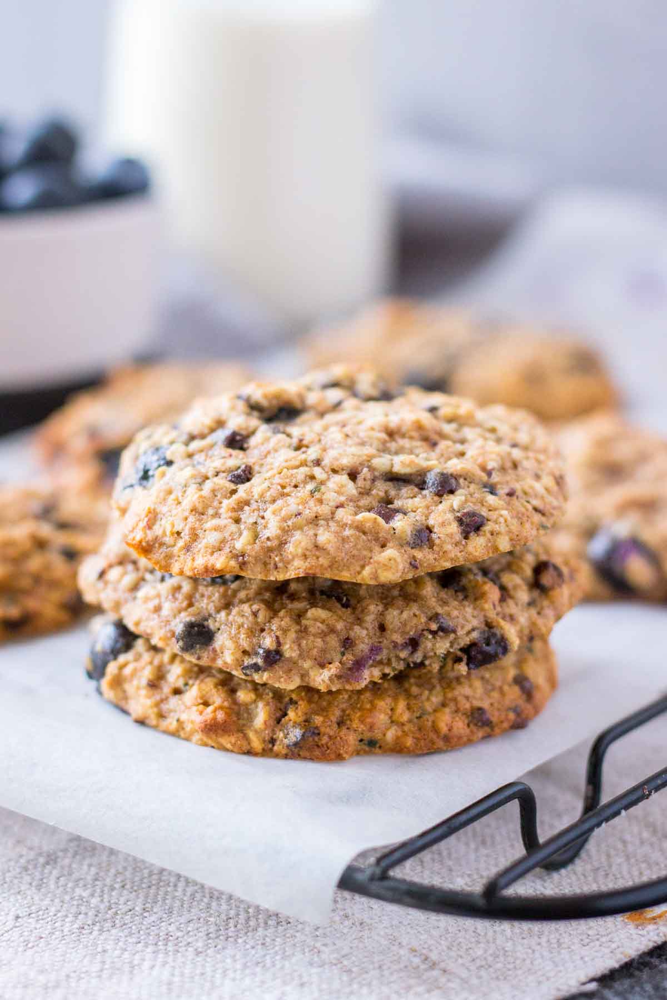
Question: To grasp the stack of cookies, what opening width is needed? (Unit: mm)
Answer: 77

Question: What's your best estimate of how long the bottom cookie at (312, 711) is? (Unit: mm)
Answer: 68

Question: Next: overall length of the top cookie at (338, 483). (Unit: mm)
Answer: 70

